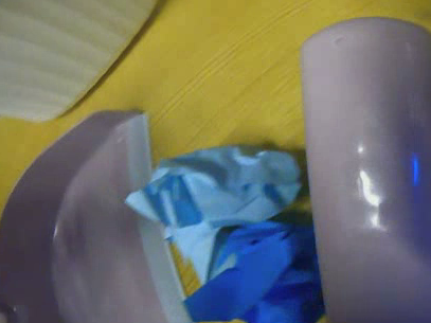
farther from camera: pixel (171,68) or the broom at pixel (375,225)? -> Pixel (171,68).
From this vantage point, how far off is pixel (155,250) in inches? -> 8.4 inches.
Length of the straight line joining the broom at pixel (375,225) and pixel (155,250) in inches? -> 6.4 inches.
Pixel (362,112) or pixel (281,107): which one is farther away from the camera? -> Pixel (281,107).
